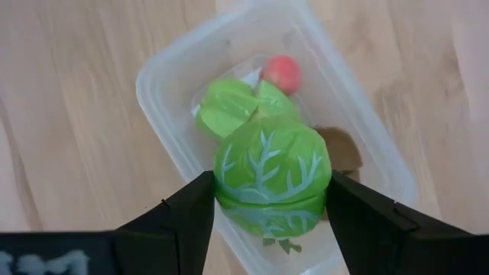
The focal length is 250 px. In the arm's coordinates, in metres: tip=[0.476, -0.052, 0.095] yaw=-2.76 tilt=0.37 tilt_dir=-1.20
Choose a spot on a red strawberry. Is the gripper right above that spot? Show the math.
Red strawberry: at (280, 72)
Spot straight below the gripper: (269, 181)
Gap right in the picture ≈ 0.015 m
Gap up in the picture ≈ 0.066 m
Picture right, in the arm's axes = (cos(yaw), sin(yaw)) = (cos(-2.76), sin(-2.76)) = (-0.928, -0.372)
Picture up, in the arm's axes = (-sin(yaw), cos(yaw)) = (0.372, -0.928)
Move = gap right × picture right + gap up × picture up = 0.015 × (-0.928, -0.372) + 0.066 × (0.372, -0.928) = (0.011, -0.067) m
New position = tip + move = (0.476, -0.052) + (0.011, -0.067) = (0.487, -0.119) m
Distance to move = √(0.011² + (-0.067)²) = 0.068 m
Lined up (within 0.02 m)? 0.068 ≥ 0.02, so no
